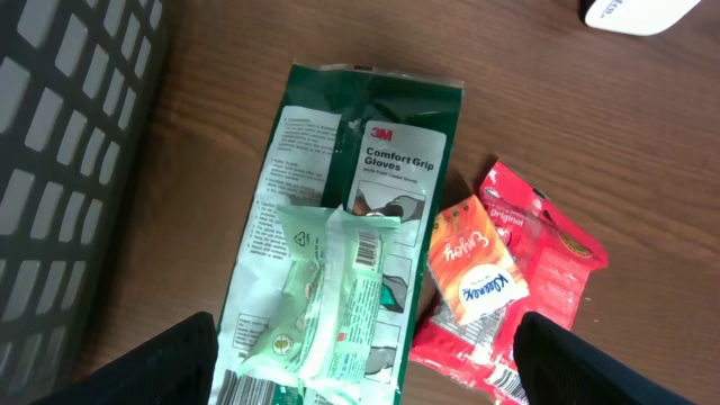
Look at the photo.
### Which way should a virtual pan shift the view, right or left, so that the white barcode scanner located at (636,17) drifts toward the edge?
left

### If the true camera distance of the white barcode scanner were mistakenly recorded as the distance of the light green packet located at (311,349), would the recorded value for the light green packet located at (311,349) be too low or too high?
too high

### If the box drawn around the white barcode scanner is expanded until it covers the light green packet located at (311,349) too, which vertical edge of the box stays where it was, the right or left one?
right

